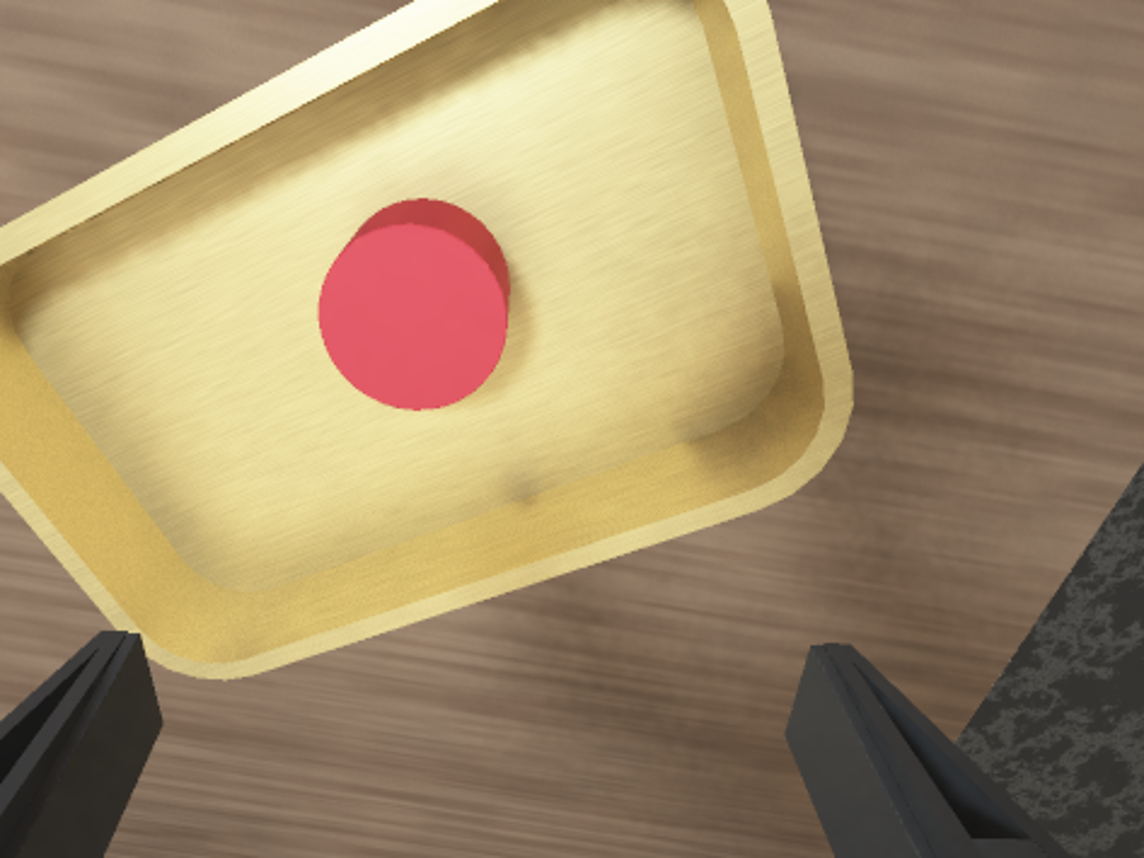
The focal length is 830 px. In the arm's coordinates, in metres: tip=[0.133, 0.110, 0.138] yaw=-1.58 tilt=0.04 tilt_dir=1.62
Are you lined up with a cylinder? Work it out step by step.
Cylinder: pixel (417, 305)
Spot straight below the gripper: (508, 260)
Error right in the image ≈ -0.024 m
Error up in the image ≈ -0.004 m
Image right, in the arm's axes = (cos(yaw), sin(yaw)) = (cos(-1.58), sin(-1.58)) = (-0.009, -1.000)
Image up, in the arm's axes = (-sin(yaw), cos(yaw)) = (1.000, -0.009)
Move = error right × image right + error up × image up = -0.024 × (-0.009, -1.000) + (-0.004) × (1.000, -0.009) = (-0.004, 0.024) m
Target = tip + move = (0.133, 0.110) + (-0.004, 0.024) = (0.129, 0.134) m
Length of the move = √((-0.004)² + 0.024²) = 0.024 m
Lined up (within 0.02 m)? 0.024 ≥ 0.02, so no
